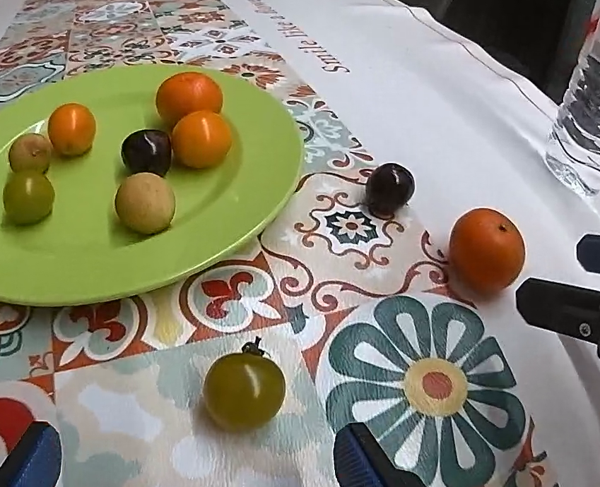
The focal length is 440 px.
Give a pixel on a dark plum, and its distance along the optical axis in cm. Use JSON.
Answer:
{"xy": [390, 189], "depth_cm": 22.2}

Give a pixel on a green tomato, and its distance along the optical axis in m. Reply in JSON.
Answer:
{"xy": [245, 390], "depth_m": 0.131}

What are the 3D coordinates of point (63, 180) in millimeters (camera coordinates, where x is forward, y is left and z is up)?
(216, 129, 40)

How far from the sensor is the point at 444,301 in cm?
19.6

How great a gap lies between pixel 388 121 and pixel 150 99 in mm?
166

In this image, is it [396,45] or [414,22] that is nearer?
[396,45]

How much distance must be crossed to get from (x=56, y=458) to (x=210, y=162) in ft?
0.532

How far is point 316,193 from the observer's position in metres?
0.236

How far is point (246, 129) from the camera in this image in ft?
0.813

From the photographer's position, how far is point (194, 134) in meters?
0.214

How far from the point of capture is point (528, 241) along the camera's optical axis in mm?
241

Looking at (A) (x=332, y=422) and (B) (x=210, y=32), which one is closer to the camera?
(A) (x=332, y=422)

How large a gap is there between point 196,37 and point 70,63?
0.125 metres

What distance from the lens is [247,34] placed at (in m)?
0.405

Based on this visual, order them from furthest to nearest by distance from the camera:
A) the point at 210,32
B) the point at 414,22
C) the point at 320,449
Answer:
the point at 414,22 > the point at 210,32 > the point at 320,449

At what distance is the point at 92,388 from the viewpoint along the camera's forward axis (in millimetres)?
143

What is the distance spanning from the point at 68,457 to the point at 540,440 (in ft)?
0.629

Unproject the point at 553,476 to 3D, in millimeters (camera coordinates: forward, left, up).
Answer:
(143, -115, -89)

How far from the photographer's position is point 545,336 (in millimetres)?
192
